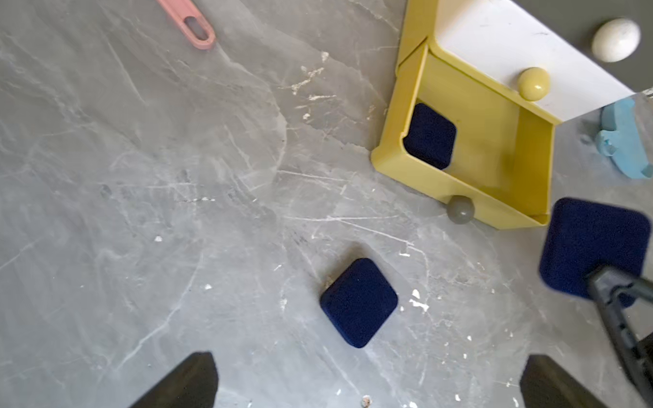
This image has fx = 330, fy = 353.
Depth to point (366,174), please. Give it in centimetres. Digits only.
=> 33.4
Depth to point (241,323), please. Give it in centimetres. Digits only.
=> 27.5
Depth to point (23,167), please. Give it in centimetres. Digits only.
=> 24.6
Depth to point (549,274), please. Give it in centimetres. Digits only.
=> 20.1
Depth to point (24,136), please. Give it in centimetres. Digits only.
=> 24.9
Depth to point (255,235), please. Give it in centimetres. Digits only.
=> 28.8
